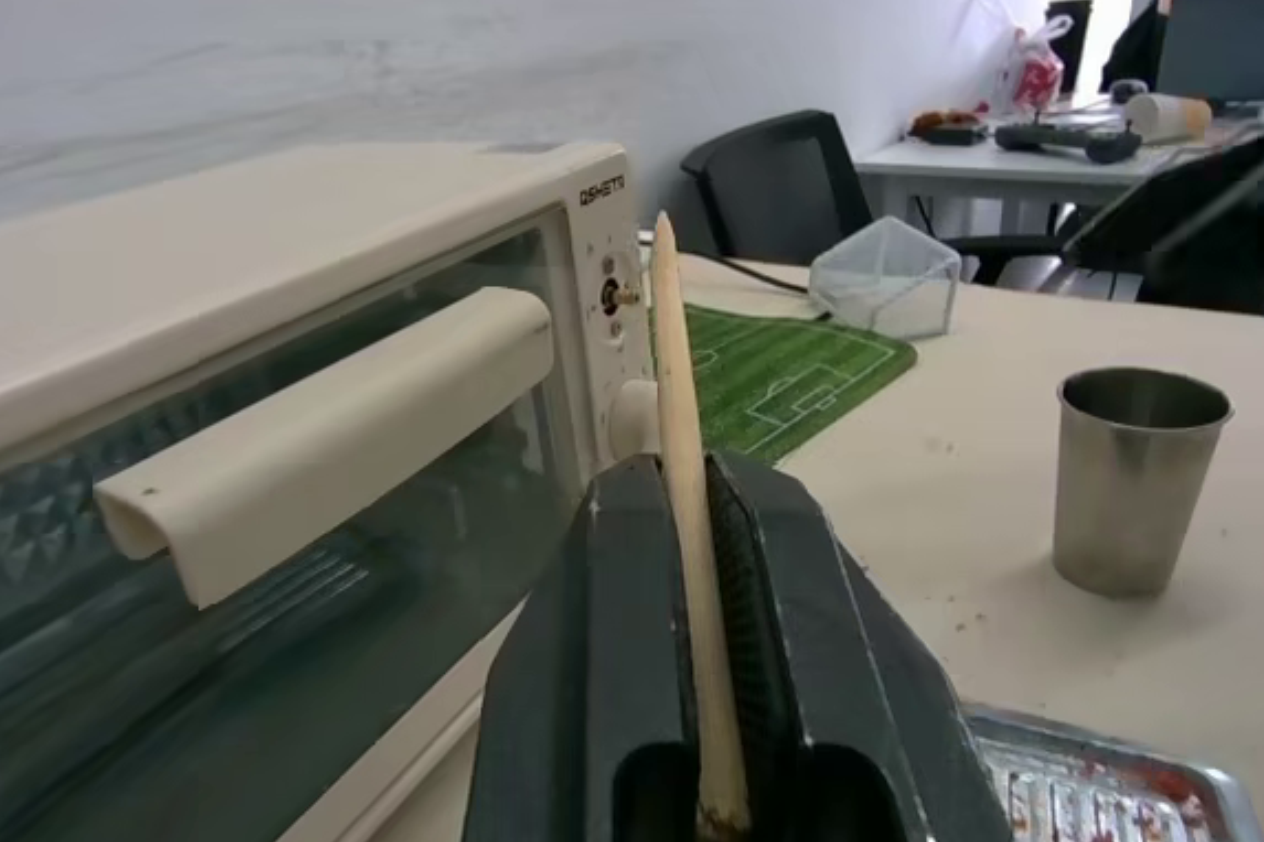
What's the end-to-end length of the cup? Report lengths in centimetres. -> 9.6
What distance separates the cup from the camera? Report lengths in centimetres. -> 33.3
